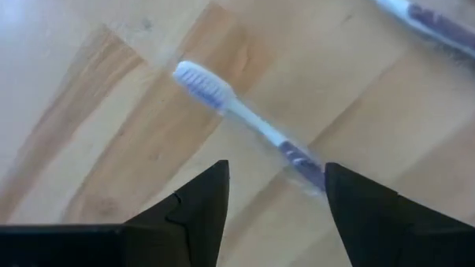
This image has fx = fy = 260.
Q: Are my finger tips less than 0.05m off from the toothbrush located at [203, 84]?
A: No.
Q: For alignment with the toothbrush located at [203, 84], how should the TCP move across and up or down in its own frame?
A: 0.047m left; 0.021m up.
